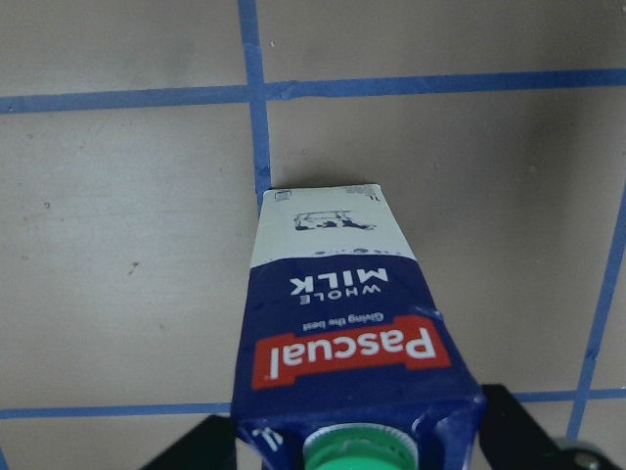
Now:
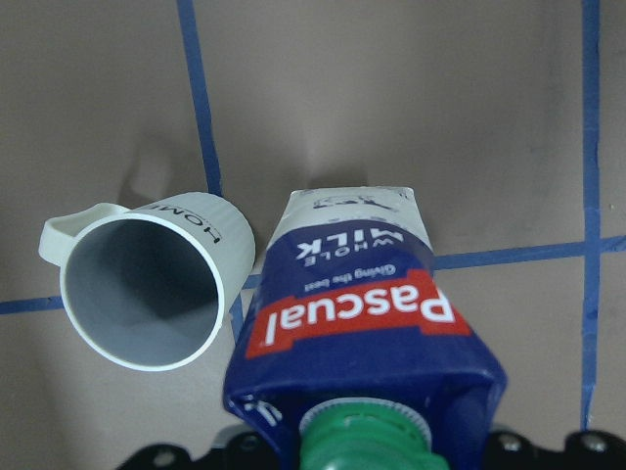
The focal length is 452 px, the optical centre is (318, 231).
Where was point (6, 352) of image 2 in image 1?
out of view
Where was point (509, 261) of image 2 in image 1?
[167, 104]
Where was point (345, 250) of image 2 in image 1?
moved
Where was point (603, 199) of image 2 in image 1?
[263, 34]
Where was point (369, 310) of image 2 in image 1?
moved
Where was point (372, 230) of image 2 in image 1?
moved
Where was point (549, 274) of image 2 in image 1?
[213, 122]
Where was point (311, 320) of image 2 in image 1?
moved
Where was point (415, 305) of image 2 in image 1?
moved
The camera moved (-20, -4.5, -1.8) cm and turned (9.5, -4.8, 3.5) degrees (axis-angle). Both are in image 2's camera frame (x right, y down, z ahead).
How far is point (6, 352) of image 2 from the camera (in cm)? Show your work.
In image 1: out of view, so can't triangulate
Depth by eye ≈ 34.8 cm
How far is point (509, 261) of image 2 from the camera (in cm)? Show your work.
In image 1: (167, 104)
Lens distortion: small
Without the rotation = (167, 104) rotated by (-9.5, 4.8, -3.5) degrees = (207, 192)
Disparity in x = 207 - 509 = -302 px
Pixels from centre = 207 - 318 = -111 px
Depth = (focal length * move right - pixels from centre * move ahead) / disparity = (452 * (-20) - (-111) * (-1.8)) / (-302) = (-9040 - 199.8) / (-302) = -9239.8 / (-302) = 30.6 cm
